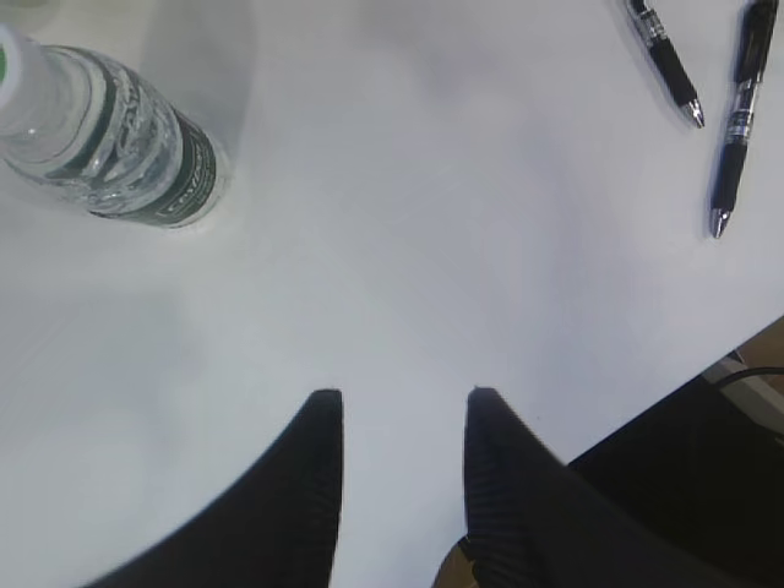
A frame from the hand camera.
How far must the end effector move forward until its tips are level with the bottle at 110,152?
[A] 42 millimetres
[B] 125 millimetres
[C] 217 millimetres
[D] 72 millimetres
[B] 125 millimetres
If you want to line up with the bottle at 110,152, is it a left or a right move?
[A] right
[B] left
[B] left
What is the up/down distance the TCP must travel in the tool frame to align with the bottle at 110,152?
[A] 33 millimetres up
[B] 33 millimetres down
[A] 33 millimetres up
